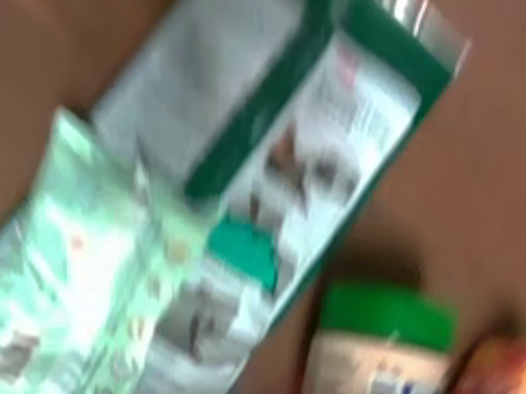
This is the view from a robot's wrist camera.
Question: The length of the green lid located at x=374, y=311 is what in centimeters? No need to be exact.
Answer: Approx. 6 cm

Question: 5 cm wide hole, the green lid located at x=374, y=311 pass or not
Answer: Yes

